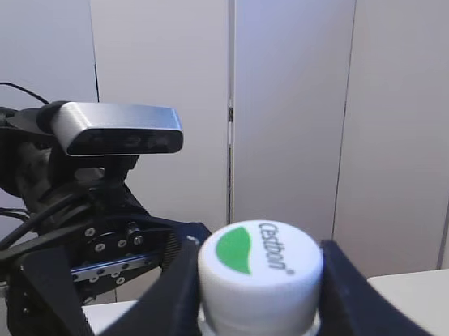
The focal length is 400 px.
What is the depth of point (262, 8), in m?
1.27
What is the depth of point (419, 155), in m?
1.53
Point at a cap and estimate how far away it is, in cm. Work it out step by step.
Pixel: (260, 266)
Edge pixels: (200, 283), (319, 283)
Size in the image = 319 - 200 = 119 px
Real size: about 2.8 cm
Distance from the camera = focal length * real size / size in the image = 400 * 2.8 / 119 = 9.4 cm
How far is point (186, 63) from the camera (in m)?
1.25
